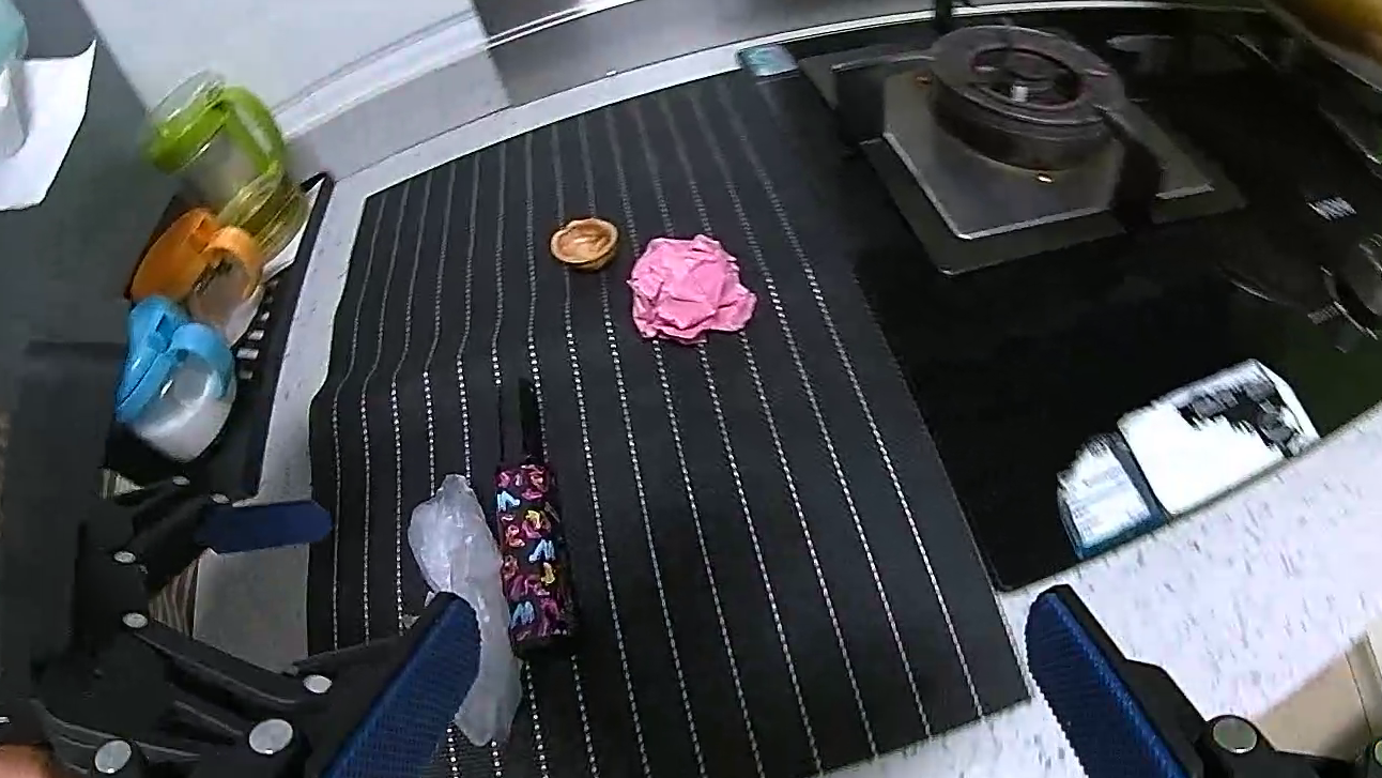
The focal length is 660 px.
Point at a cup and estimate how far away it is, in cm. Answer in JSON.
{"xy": [585, 243], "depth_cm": 33.8}
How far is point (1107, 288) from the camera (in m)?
0.28
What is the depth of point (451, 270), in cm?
36.0
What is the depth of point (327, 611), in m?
0.26
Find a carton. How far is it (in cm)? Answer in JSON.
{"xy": [1187, 446], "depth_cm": 23.6}
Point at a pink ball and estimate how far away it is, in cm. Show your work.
Location: (692, 286)
Edges: (631, 297), (741, 280)
Apparent span = √((741 − 631)² + (297 − 280)²) = 111 px
Real span ≈ 4.9 cm
Depth = focal length × real span / apparent span = 660 × 4.9 / 111 = 29.1 cm
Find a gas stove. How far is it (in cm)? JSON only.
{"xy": [1027, 115], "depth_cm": 30.2}
